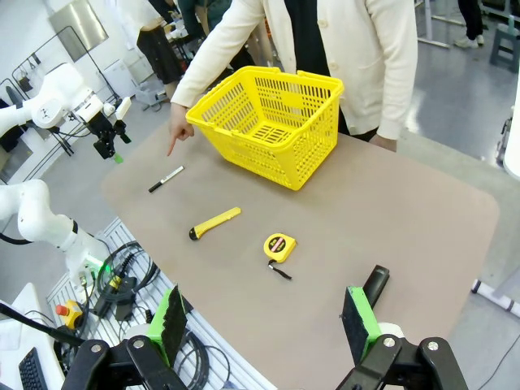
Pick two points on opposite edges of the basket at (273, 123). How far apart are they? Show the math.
Real size ~ 27.9 cm
Edge pixels: (244, 168), (286, 73)
Size in the image = sqrt((286 - 244)**2 + (168 - 73)**2) = 104 px
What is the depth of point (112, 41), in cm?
359.4
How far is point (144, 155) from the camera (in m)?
1.06
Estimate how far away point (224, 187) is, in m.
0.81
